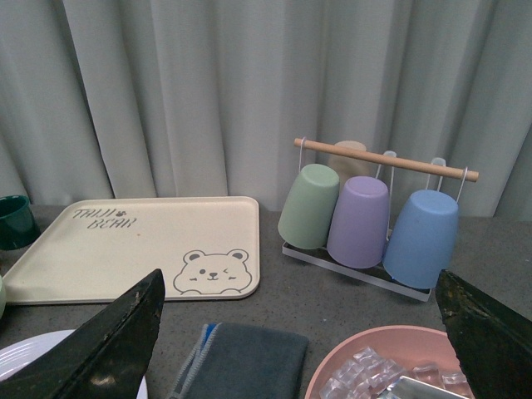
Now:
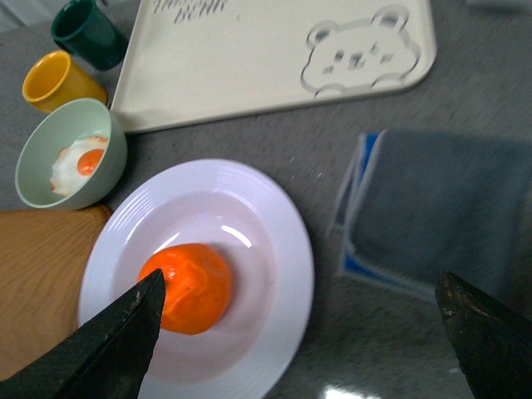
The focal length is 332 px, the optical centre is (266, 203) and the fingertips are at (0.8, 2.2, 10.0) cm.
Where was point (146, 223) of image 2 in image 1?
out of view
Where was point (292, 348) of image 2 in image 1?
out of view
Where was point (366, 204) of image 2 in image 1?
[199, 375]
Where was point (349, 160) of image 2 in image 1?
[195, 343]
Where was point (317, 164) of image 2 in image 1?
[170, 344]
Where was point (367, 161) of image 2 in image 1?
[205, 342]
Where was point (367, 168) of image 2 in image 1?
[204, 348]
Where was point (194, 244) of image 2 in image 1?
out of view
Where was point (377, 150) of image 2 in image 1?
[213, 334]
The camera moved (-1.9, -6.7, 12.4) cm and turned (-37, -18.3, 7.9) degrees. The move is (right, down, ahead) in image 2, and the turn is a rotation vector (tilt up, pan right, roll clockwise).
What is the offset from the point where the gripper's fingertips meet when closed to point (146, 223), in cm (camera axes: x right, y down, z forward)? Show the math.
Match in image 1: out of view, so can't triangulate
Depth by eye ~ 32.6 cm
Right of the camera = (x - centre x) * depth / focal length = (146 - 266) * 32.6 / 332 = -11.8 cm
Down from the camera = (y - centre y) * depth / focal length = (223 - 203) * 32.6 / 332 = 2.0 cm
Offset = (right, down, depth) - fingertips = (-11.8, 2.0, 32.6) - (0.8, 2.2, 10.0) = (-12.6, -0.2, 22.6) cm
Would closing now pinch that exact spot? no
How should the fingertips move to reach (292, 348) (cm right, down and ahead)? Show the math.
Match in image 1: out of view, so can't triangulate
Depth by eye ~ 22.9 cm
Right of the camera = (x - centre x) * depth / focal length = (292 - 266) * 22.9 / 332 = 1.8 cm
Down from the camera = (y - centre y) * depth / focal length = (348 - 203) * 22.9 / 332 = 10.0 cm
Offset = (right, down, depth) - fingertips = (1.8, 10.0, 22.9) - (0.8, 2.2, 10.0) = (1.0, 7.8, 12.9) cm
Would closing now pinch that exact spot? no
